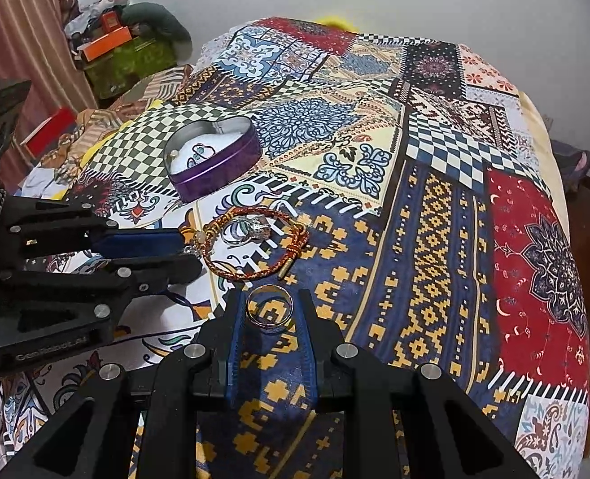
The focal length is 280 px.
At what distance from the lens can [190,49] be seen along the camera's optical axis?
1.364 metres

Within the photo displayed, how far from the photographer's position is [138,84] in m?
0.946

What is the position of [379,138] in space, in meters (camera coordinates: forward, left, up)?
(0.221, -0.074, 0.086)

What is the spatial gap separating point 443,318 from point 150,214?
0.257m

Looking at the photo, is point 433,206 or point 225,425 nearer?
point 225,425

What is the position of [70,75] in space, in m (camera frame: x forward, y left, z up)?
(1.071, 1.382, 1.040)

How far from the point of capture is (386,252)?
164 millimetres

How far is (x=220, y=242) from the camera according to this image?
0.173m

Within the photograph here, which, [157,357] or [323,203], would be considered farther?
[323,203]

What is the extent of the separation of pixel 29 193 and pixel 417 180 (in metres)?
0.988

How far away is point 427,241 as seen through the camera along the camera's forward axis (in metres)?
0.178

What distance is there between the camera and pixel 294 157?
239 mm

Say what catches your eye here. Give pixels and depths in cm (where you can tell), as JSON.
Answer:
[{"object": "plain metal ring", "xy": [268, 307]}, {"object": "patterned cloth", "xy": [431, 248], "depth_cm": 17.5}]

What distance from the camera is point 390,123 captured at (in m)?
0.242

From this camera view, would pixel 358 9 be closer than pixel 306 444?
No

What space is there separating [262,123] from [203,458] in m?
0.310

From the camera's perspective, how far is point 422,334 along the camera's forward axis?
0.393 feet

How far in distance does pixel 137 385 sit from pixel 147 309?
0.278ft
